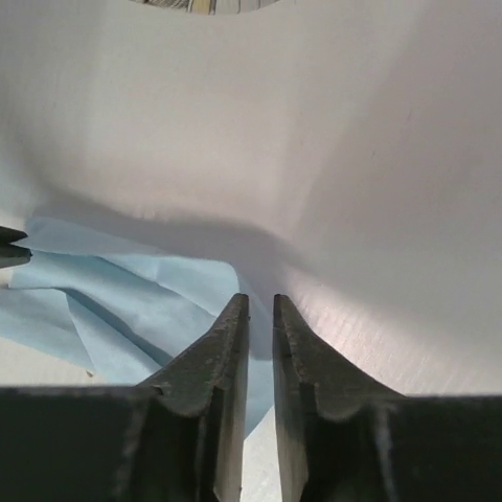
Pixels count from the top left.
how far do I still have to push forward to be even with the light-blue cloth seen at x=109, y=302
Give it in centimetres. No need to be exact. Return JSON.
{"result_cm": 3}

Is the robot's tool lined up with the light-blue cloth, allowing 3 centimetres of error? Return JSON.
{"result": false}

